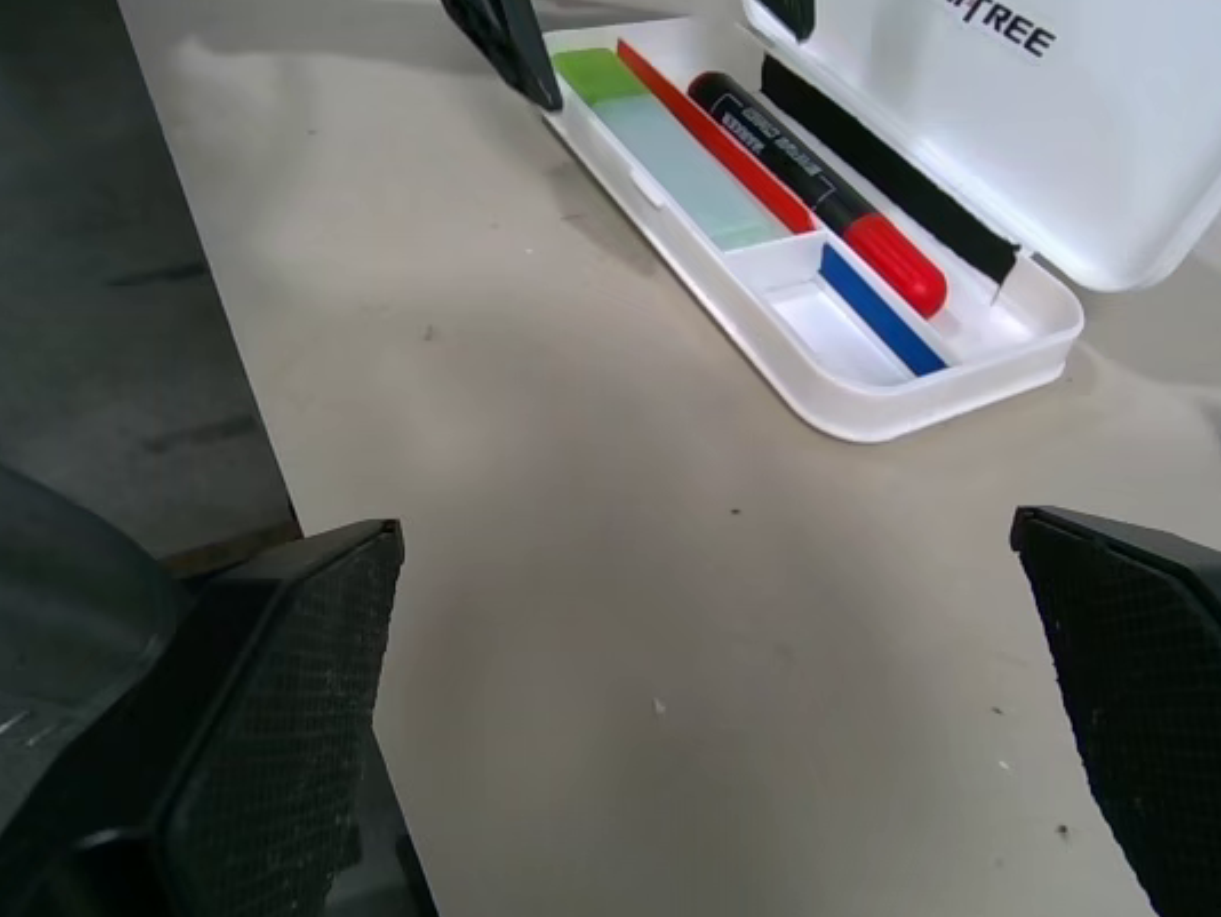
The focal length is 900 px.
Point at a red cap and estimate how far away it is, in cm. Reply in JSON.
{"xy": [876, 241], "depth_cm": 25.8}
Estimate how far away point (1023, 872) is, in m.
0.15
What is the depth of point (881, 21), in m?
0.29
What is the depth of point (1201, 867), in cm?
7.0
